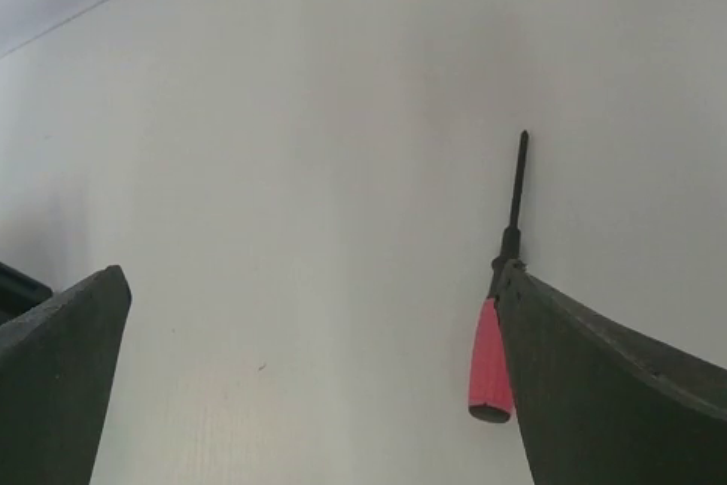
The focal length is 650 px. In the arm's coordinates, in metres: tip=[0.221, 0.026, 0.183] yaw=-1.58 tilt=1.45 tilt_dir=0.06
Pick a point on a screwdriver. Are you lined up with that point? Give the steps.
Screwdriver: pixel (488, 377)
Spot straight below the gripper: (505, 429)
Offset right in the image ~ 0.000 m
Offset up in the image ~ 0.018 m
Image right, in the arm's axes = (cos(yaw), sin(yaw)) = (cos(-1.58), sin(-1.58)) = (-0.009, -1.000)
Image up, in the arm's axes = (-sin(yaw), cos(yaw)) = (1.000, -0.009)
Move = offset right * image right + offset up * image up = 0.000 * (-0.009, -1.000) + 0.018 * (1.000, -0.009) = (0.018, 0.000) m
Target = tip + move = (0.221, 0.026) + (0.018, 0.000) = (0.239, 0.026) m
Length of the move = sqrt(0.018**2 + 0.000**2) = 0.018 m
Lined up (within 0.02 m)? 0.018 < 0.02, so yes
